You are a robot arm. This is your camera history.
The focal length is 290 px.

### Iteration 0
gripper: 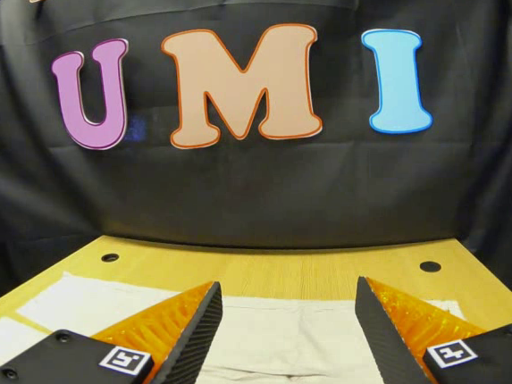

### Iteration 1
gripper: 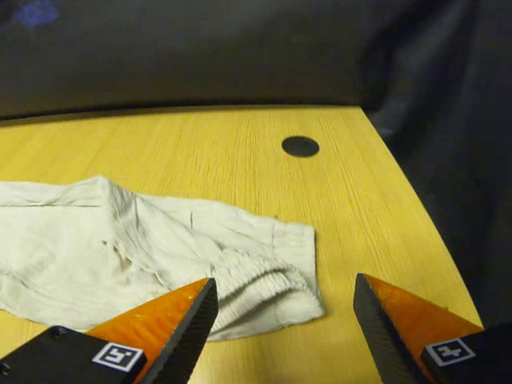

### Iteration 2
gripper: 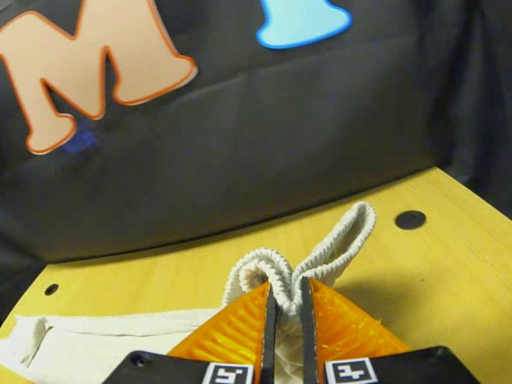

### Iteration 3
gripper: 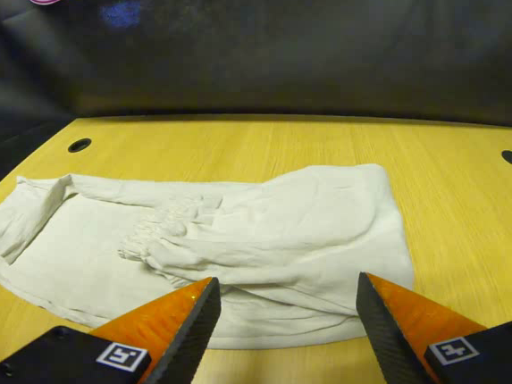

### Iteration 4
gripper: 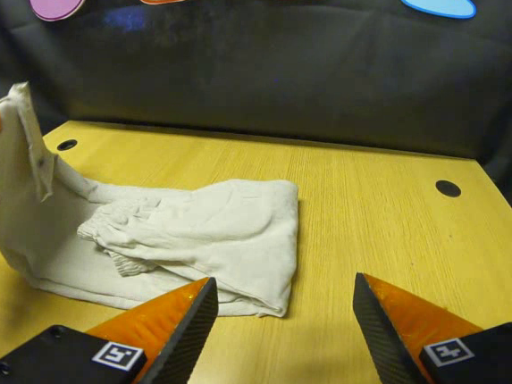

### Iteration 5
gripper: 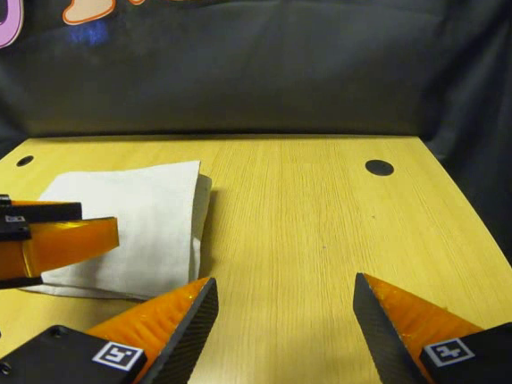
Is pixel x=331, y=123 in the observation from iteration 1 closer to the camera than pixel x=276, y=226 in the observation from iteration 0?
Yep.
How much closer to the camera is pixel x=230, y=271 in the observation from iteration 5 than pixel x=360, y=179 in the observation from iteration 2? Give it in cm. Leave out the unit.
20.9
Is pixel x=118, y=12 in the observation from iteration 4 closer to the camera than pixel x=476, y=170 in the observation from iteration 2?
Yep.
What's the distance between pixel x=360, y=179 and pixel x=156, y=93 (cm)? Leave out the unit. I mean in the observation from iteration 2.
42.5
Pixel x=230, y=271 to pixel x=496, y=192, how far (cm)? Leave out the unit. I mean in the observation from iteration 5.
71.2
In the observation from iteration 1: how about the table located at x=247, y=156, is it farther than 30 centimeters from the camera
Yep.
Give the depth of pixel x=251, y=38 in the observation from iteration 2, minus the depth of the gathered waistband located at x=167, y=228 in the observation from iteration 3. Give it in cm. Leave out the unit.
13.1
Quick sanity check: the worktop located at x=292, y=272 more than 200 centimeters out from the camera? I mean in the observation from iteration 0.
Nope.
